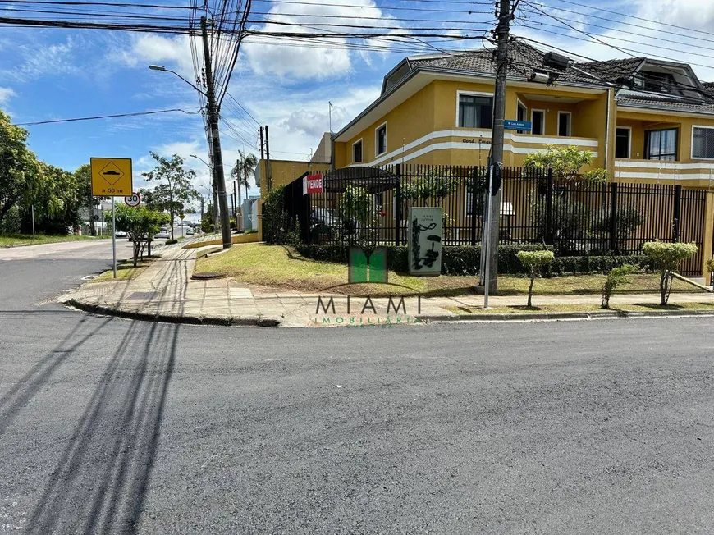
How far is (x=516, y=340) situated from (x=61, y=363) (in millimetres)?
6192

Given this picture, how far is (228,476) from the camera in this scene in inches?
120

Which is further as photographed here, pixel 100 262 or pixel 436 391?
pixel 100 262

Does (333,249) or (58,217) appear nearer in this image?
(333,249)

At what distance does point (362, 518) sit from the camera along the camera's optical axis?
2.63m

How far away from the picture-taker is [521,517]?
2682mm

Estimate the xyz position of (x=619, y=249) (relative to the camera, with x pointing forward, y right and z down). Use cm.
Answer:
(1494, 849, -60)

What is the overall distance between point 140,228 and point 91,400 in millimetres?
12930

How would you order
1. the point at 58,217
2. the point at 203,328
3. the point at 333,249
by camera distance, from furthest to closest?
the point at 58,217, the point at 333,249, the point at 203,328

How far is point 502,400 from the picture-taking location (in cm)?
449

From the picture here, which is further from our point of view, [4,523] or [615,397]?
[615,397]

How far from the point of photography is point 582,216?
47.6 ft

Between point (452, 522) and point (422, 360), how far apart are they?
10.7 ft

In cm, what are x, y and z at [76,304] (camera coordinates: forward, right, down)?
(936, -569, 76)

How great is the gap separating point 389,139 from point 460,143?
5.67m

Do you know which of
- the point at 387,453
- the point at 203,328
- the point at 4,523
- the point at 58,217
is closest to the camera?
the point at 4,523

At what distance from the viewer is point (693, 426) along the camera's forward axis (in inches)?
156

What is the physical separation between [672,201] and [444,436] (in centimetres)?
1579

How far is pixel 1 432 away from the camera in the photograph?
11.8ft

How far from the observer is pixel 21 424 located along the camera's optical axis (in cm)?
374

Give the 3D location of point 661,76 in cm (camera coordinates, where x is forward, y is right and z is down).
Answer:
(2492, 1648, -1031)

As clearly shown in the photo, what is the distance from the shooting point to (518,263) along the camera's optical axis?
13.6 meters

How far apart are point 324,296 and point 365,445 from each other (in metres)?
7.03
